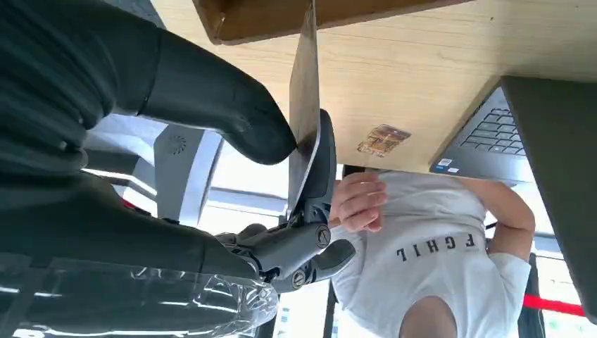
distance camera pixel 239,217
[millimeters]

4067 mm

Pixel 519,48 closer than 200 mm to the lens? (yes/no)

No

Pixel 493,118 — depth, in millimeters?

383 mm

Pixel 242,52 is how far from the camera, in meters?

0.37 m

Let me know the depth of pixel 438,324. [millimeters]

615 mm

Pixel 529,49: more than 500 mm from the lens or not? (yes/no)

No

